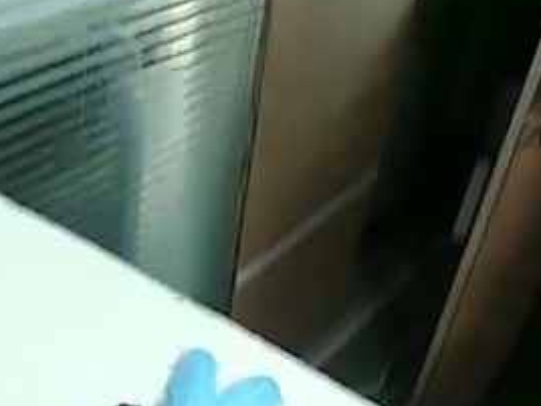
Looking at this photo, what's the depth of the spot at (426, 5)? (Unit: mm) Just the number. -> 1575
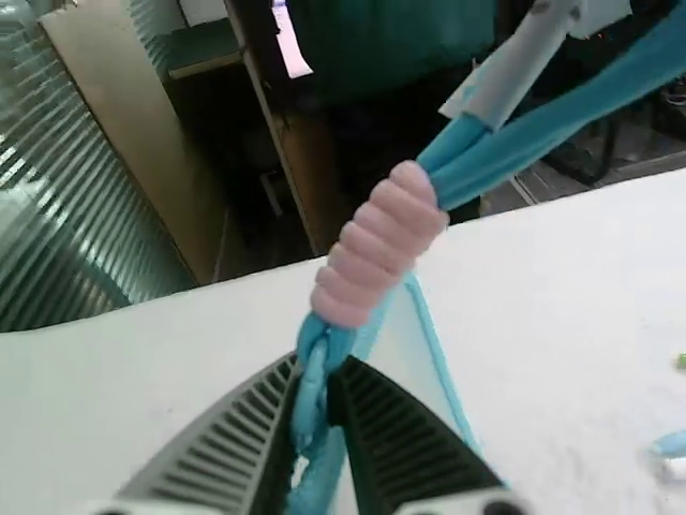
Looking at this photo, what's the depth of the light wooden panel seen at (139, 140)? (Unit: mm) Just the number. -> 1130
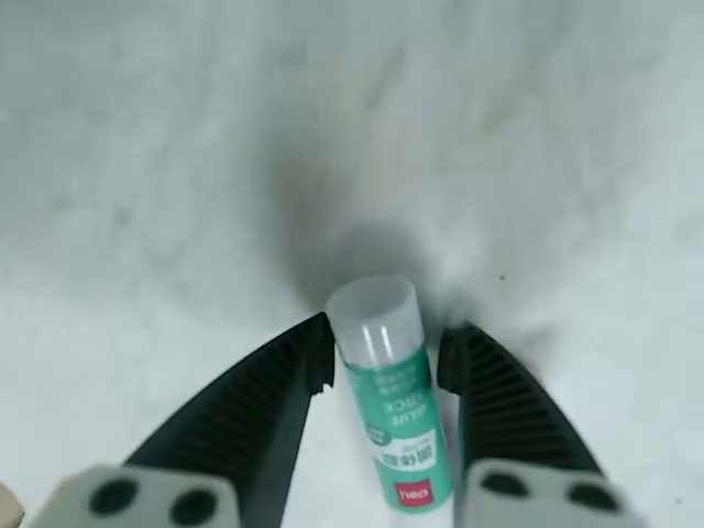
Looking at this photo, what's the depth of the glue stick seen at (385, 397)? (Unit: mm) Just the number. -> 132
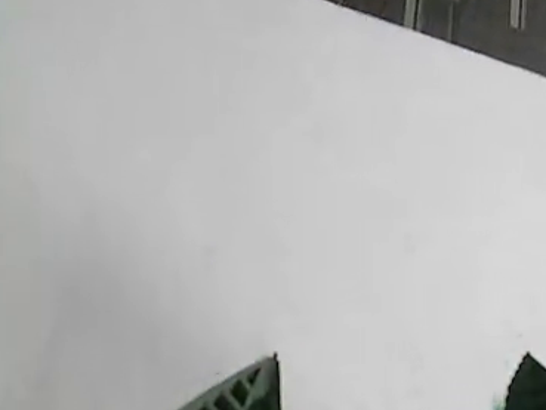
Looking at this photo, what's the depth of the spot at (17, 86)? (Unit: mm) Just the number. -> 363
